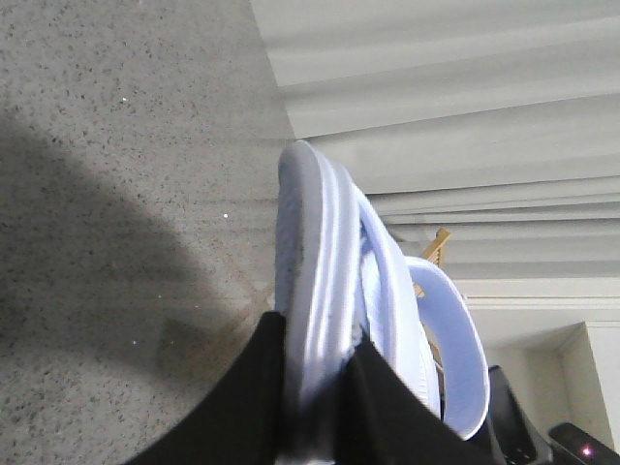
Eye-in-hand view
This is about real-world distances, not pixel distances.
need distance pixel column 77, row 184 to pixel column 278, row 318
approx. 20.4 cm

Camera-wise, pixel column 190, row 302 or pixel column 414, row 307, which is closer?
pixel column 414, row 307

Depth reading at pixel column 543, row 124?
approx. 77.1 cm

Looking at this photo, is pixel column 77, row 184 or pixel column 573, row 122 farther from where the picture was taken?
pixel column 573, row 122

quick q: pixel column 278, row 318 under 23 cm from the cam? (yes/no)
yes

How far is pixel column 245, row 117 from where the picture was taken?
approx. 55.2 cm

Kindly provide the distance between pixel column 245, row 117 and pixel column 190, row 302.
approx. 24.2 cm

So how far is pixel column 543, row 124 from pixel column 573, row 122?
approx. 4.2 cm

